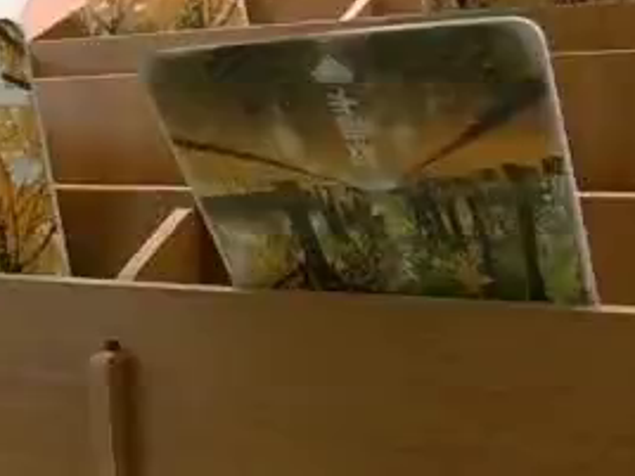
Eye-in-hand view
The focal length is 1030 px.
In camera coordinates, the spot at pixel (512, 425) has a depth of 130 millimetres.
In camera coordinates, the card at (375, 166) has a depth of 121 millimetres.
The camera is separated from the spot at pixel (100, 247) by 177 millimetres.
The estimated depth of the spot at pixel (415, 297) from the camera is 132 millimetres.
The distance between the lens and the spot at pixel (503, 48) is 104 millimetres.
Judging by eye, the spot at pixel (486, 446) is 132 millimetres from the camera.
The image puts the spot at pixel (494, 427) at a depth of 131 millimetres.
